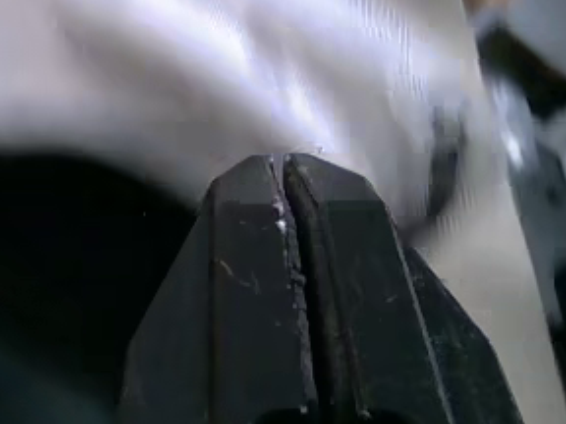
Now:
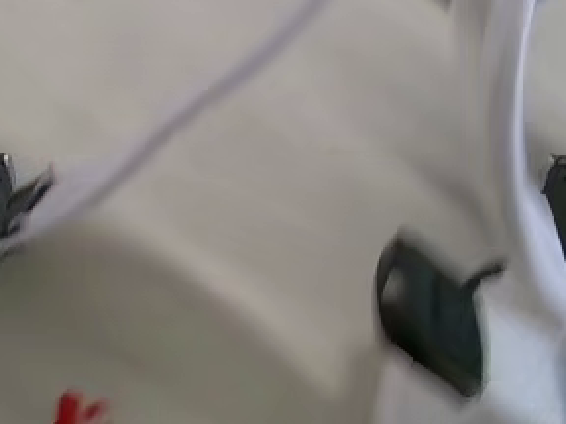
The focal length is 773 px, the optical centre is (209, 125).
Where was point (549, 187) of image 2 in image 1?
on the gripper
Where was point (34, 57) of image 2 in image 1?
out of view
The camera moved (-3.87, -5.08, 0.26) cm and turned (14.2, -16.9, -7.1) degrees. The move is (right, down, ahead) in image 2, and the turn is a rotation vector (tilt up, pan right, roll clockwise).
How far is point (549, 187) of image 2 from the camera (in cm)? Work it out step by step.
Same point in image 1: it moves with the camera, so can't triangulate
Estimated depth: about 10.1 cm
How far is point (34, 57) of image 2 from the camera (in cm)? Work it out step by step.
Same point in image 1: out of view, so can't triangulate
Estimated depth: about 19.9 cm
